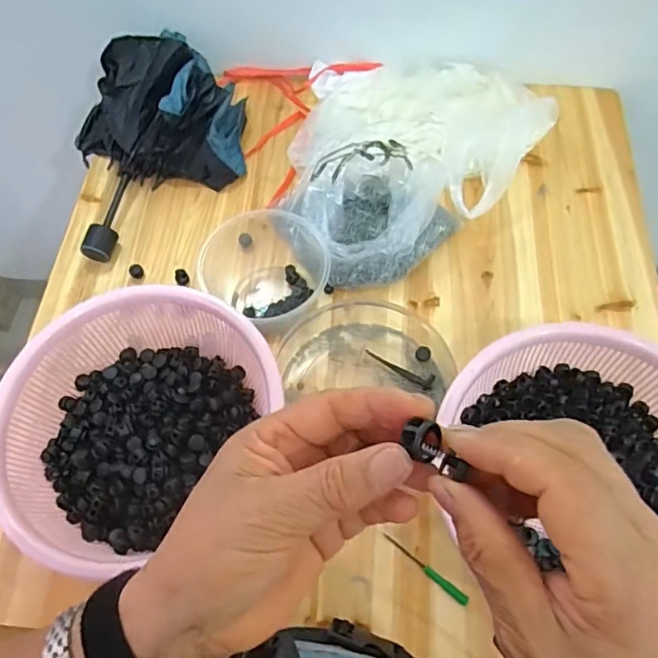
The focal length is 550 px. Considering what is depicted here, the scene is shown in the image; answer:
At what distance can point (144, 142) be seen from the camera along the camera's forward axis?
76.3 cm

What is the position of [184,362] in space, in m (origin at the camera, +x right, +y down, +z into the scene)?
(-0.165, 0.038, 0.633)

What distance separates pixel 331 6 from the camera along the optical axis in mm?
1862

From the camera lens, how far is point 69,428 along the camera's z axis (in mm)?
598

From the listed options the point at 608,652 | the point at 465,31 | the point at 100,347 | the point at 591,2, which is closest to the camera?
the point at 608,652

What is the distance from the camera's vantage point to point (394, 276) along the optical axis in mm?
689

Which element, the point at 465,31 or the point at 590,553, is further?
the point at 465,31

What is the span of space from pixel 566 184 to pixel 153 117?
0.575m

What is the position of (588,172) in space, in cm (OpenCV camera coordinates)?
(36.0, -21.7, 77.0)

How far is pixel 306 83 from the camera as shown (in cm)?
84.4

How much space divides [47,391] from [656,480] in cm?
66.2

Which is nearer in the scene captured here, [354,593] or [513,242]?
[354,593]

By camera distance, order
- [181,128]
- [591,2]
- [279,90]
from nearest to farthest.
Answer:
[181,128] → [279,90] → [591,2]

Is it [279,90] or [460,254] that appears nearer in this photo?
[460,254]

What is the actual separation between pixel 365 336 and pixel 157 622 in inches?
18.93

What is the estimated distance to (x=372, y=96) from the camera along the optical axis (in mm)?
785

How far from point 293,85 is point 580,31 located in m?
1.295

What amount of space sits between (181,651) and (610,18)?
197.2 centimetres

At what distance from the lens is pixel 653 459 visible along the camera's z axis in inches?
22.20

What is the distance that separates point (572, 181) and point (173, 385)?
595 millimetres

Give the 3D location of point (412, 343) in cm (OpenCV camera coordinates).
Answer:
(10.0, 1.7, 66.5)

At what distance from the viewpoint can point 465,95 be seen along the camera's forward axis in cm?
76.7

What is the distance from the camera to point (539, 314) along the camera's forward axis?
674 millimetres
